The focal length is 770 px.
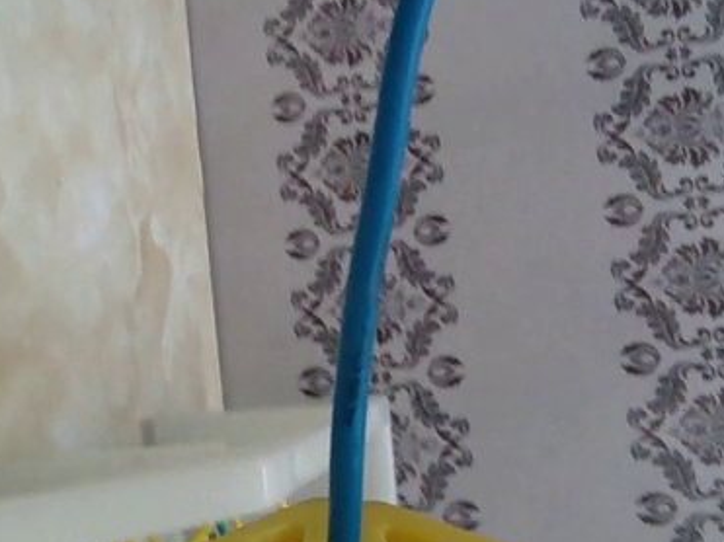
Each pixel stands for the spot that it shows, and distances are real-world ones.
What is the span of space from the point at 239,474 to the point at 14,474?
0.066 meters

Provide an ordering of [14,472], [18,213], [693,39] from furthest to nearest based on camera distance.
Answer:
1. [693,39]
2. [18,213]
3. [14,472]

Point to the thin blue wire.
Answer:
(391, 160)

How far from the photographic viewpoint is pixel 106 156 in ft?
0.831

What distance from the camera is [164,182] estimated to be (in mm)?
297

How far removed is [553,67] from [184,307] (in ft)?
0.586

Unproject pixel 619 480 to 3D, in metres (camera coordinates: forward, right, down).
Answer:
(0.314, 0.103, 0.084)

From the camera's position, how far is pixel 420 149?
32.4 centimetres

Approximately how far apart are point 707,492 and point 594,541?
4.8 centimetres

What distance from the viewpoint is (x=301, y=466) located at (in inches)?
6.63

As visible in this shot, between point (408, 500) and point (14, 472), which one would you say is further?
point (408, 500)

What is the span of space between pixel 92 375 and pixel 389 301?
135 millimetres

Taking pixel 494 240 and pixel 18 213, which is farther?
pixel 494 240

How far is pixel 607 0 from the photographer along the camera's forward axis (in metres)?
0.311

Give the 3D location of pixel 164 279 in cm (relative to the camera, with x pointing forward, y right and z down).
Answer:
(28.9, -7.5, 0.3)

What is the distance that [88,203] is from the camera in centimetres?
23.9

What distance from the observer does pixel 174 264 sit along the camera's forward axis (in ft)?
0.985

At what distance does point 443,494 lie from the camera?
32.5 cm
